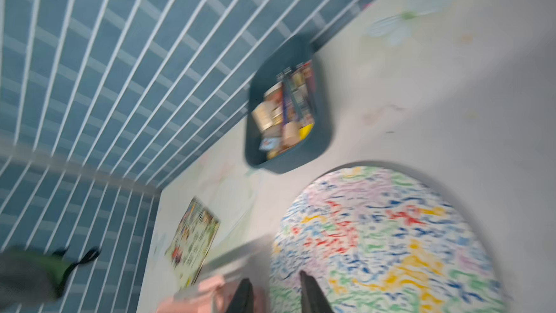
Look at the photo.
The blue bin near (295, 52) lies to the gripper's right.
In my own camera frame, to point at the blue bin near (295, 52) I have to go up.
To be level with the blue bin near (295, 52), the gripper must still advance 43 cm.
